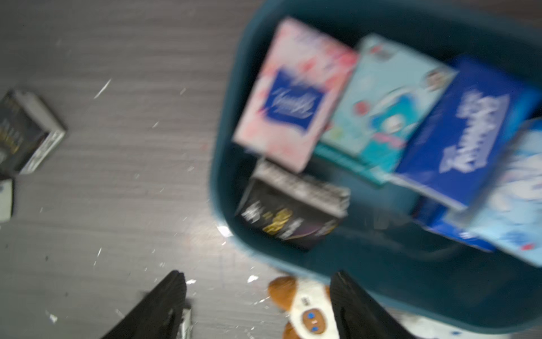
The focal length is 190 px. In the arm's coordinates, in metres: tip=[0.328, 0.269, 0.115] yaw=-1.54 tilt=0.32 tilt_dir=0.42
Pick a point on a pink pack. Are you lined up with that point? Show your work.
Pink pack: pixel (293, 97)
Spot straight below the gripper: (272, 235)
Offset right in the image ≈ 0.012 m
Offset up in the image ≈ 0.088 m
Image right, in the arm's axes = (cos(yaw), sin(yaw)) = (cos(-1.54), sin(-1.54)) = (0.031, -1.000)
Image up, in the arm's axes = (-sin(yaw), cos(yaw)) = (1.000, 0.031)
Move = offset right × image right + offset up × image up = 0.012 × (0.031, -1.000) + 0.088 × (1.000, 0.031) = (0.088, -0.009) m
Goal = tip + move = (0.328, 0.269) + (0.088, -0.009) = (0.416, 0.260) m
Distance to move = √(0.088² + (-0.009)²) = 0.088 m
Lined up (within 0.02 m)? 0.088 ≥ 0.02, so no
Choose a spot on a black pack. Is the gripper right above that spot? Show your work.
Black pack: pixel (287, 217)
Spot straight below the gripper: (272, 235)
Offset right in the image ≈ 0.010 m
Offset up in the image ≈ 0.016 m
Image right, in the arm's axes = (cos(yaw), sin(yaw)) = (cos(-1.54), sin(-1.54)) = (0.031, -1.000)
Image up, in the arm's axes = (-sin(yaw), cos(yaw)) = (1.000, 0.031)
Move = offset right × image right + offset up × image up = 0.010 × (0.031, -1.000) + 0.016 × (1.000, 0.031) = (0.016, -0.010) m
Goal = tip + move = (0.328, 0.269) + (0.016, -0.010) = (0.344, 0.259) m
Distance to move = √(0.016² + (-0.010)²) = 0.019 m
Lined up (within 0.02 m)? 0.019 < 0.02, so yes
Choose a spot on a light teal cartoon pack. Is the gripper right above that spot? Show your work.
Light teal cartoon pack: pixel (381, 103)
Spot straight below the gripper: (272, 235)
Offset right in the image ≈ 0.064 m
Offset up in the image ≈ 0.084 m
Image right, in the arm's axes = (cos(yaw), sin(yaw)) = (cos(-1.54), sin(-1.54)) = (0.031, -1.000)
Image up, in the arm's axes = (-sin(yaw), cos(yaw)) = (1.000, 0.031)
Move = offset right × image right + offset up × image up = 0.064 × (0.031, -1.000) + 0.084 × (1.000, 0.031) = (0.086, -0.061) m
Goal = tip + move = (0.328, 0.269) + (0.086, -0.061) = (0.414, 0.208) m
Distance to move = √(0.086² + (-0.061)²) = 0.105 m
Lined up (within 0.02 m)? 0.105 ≥ 0.02, so no
